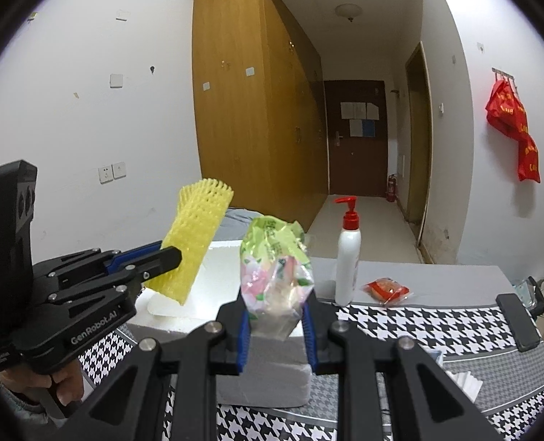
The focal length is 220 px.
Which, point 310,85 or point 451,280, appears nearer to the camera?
point 451,280

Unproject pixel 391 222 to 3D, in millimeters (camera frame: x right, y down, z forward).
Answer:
(1512, 20, 2509)

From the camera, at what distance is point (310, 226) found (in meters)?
2.600

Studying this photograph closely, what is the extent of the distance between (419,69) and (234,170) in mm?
2199

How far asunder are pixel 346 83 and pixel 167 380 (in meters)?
4.011

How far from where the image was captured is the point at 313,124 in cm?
255.2

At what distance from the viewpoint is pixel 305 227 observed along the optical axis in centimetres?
239.2

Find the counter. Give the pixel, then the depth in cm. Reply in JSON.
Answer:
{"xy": [437, 328], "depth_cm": 26.8}

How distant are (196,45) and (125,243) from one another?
1509 millimetres

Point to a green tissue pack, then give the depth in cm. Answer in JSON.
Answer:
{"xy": [275, 271], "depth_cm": 10.3}

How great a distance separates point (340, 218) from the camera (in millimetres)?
2778

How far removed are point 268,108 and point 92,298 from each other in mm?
1439

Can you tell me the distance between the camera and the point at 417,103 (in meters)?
1.897

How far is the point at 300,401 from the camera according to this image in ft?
0.636

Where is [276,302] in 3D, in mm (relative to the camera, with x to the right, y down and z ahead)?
(2, 37, 95)

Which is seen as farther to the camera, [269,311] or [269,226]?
[269,226]

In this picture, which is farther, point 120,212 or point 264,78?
point 264,78

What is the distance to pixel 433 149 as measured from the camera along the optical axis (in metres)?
1.466

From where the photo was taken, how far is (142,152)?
1103 millimetres
